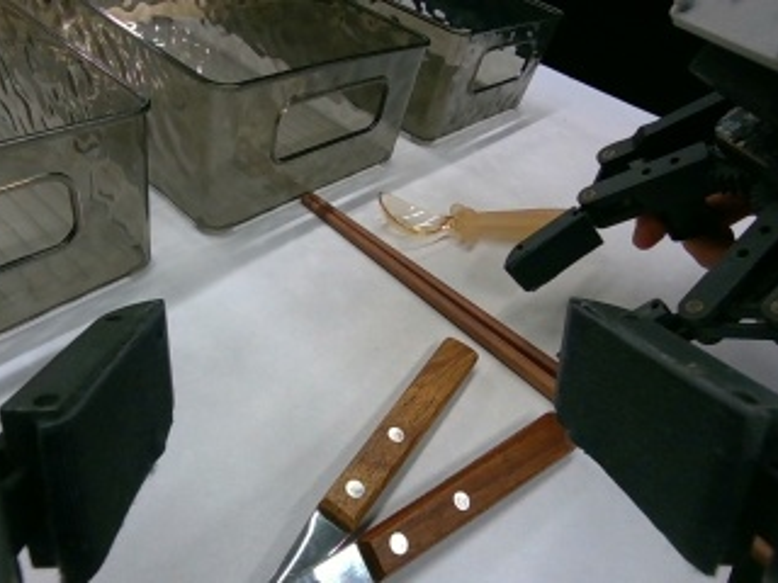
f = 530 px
1. What would you say the width of the wooden handle @ 356,489 is, in cm?
1.3 cm
2. Distance of the translucent amber plastic spoon @ 497,224 from the lens?
(A) 29.5 cm
(B) 52.2 cm
A
3. Pick the farther one: the wooden handle @ 356,489 or the chopstick @ 492,334.
(A) the wooden handle
(B) the chopstick
B
4. The wooden handle @ 356,489 and the translucent amber plastic spoon @ 497,224: distance?
(A) 18.5 cm
(B) 39.4 cm
A
